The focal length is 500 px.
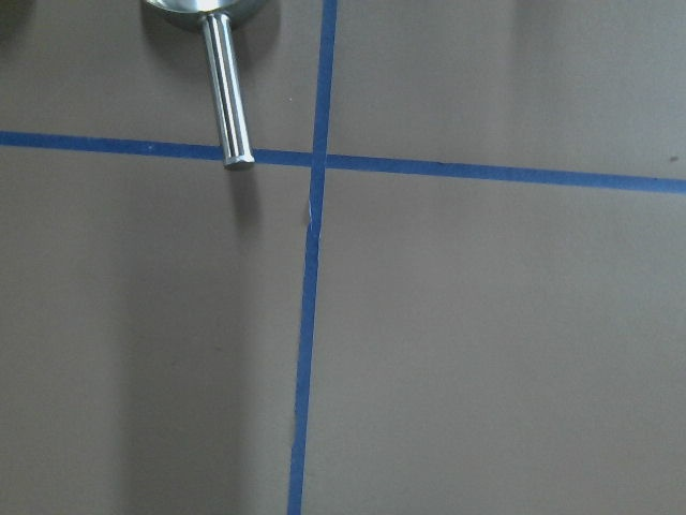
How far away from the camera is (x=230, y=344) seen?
35.3cm

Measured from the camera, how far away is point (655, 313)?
36.4cm

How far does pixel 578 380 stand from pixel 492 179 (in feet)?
0.523

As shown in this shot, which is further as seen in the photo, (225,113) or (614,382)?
(614,382)

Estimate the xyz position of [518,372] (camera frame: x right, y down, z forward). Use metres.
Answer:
(0.126, 0.085, 0.361)

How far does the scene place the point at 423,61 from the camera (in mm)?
354

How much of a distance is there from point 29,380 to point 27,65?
220 mm

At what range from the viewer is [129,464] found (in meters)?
0.351

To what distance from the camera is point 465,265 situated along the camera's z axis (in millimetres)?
358

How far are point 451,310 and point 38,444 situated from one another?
0.309 meters

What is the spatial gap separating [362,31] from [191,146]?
146 mm

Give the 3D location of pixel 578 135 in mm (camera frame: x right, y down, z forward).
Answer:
(170, -87, 359)

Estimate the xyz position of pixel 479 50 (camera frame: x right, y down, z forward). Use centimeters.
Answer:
(9.7, -14.7, 35.6)

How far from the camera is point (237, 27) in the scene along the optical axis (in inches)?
12.95

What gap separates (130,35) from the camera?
34.6cm

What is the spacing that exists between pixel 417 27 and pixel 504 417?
0.946 ft

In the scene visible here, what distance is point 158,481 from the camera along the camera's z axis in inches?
13.86

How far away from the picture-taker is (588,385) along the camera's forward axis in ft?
1.190

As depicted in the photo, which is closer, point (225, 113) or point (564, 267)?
point (225, 113)

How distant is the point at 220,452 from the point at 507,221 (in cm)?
26.4
